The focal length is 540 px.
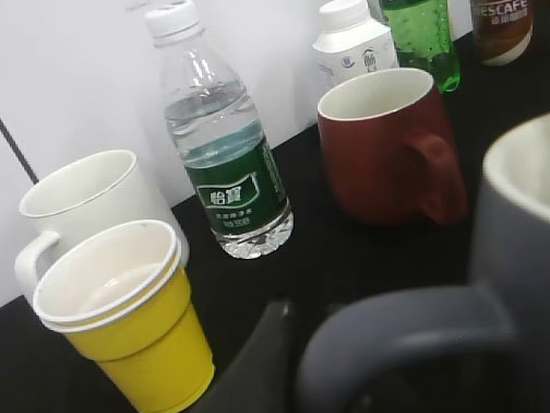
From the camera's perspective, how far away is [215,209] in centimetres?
34.0

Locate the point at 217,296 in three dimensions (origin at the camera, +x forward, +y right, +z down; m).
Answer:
(0.334, -0.035, 0.055)

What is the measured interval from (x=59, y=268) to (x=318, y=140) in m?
0.271

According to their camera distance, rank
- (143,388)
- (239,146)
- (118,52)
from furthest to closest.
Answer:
1. (118,52)
2. (239,146)
3. (143,388)

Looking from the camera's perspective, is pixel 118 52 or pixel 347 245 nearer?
pixel 347 245

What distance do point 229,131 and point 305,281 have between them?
0.099 meters

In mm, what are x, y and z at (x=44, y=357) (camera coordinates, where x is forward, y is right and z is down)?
(340, -141, 93)

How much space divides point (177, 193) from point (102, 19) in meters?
0.146

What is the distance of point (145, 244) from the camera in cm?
27.2

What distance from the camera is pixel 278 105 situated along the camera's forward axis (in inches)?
19.24

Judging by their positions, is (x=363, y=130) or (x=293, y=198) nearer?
(x=363, y=130)

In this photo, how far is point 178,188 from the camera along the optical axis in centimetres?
45.5

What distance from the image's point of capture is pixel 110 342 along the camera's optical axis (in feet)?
0.774

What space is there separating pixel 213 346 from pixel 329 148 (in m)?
0.135

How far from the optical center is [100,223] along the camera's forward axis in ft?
1.056

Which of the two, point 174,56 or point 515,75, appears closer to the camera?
point 174,56

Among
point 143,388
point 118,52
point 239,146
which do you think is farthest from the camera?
point 118,52

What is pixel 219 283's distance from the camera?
34.5 centimetres

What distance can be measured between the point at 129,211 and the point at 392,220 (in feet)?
0.528

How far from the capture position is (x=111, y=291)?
27.3cm

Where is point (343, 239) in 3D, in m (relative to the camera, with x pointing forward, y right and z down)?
(0.340, 0.043, 0.021)

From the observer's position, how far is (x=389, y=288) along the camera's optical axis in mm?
289
